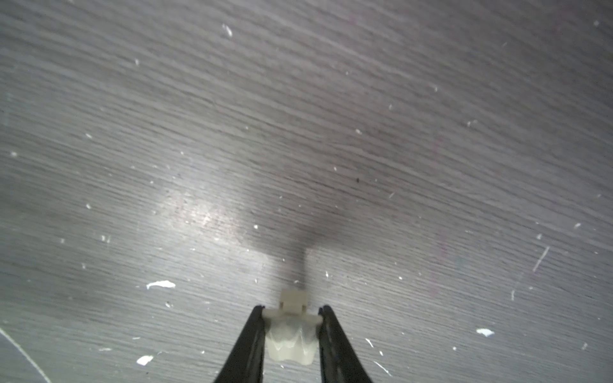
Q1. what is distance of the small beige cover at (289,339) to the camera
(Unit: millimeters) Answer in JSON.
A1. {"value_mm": 90}

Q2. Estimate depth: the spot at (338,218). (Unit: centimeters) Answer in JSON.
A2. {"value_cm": 11.6}

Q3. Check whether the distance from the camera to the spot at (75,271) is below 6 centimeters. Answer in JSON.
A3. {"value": false}

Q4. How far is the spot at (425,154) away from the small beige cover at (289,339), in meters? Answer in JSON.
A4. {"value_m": 0.103}

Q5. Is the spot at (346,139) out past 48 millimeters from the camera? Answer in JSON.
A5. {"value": true}

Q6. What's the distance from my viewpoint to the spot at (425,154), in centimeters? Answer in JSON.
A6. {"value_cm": 10.7}

